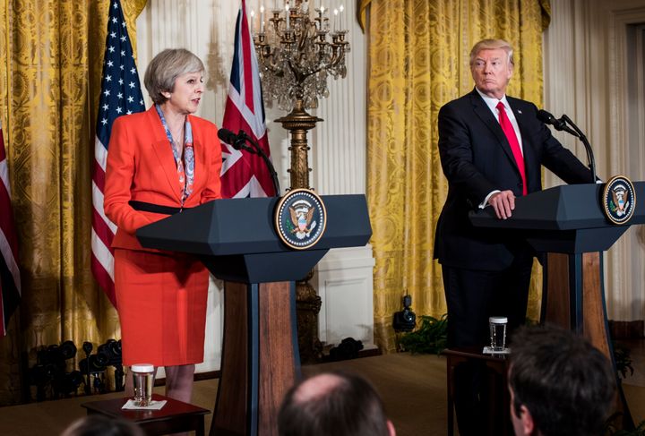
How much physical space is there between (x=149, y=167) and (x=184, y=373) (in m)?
0.88

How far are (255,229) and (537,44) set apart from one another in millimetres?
5750

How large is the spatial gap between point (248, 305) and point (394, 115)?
433cm

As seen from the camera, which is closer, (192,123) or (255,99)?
(192,123)

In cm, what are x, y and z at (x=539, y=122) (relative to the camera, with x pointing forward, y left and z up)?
(430, -106, 47)

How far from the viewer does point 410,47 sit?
730 centimetres

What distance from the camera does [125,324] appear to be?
3.56 meters

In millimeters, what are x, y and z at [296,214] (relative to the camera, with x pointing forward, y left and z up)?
(3023, 91, 12)

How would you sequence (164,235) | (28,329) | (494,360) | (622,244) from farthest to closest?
1. (622,244)
2. (28,329)
3. (494,360)
4. (164,235)

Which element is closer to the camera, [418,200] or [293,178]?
[293,178]

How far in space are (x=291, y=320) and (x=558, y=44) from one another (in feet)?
19.4

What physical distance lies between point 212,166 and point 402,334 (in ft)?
12.9

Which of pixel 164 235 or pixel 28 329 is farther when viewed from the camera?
pixel 28 329

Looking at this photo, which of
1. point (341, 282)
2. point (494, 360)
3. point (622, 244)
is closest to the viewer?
point (494, 360)

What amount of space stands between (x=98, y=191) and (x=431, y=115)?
311 centimetres

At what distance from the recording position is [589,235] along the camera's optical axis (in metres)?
3.77

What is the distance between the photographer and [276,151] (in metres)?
6.66

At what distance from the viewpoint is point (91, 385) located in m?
5.79

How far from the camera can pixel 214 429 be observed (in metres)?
3.27

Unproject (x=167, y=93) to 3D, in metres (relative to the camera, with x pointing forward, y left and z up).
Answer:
(3.58, 0.63, 0.51)

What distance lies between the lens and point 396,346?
23.8ft

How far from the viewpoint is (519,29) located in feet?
26.0

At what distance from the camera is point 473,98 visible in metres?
4.22
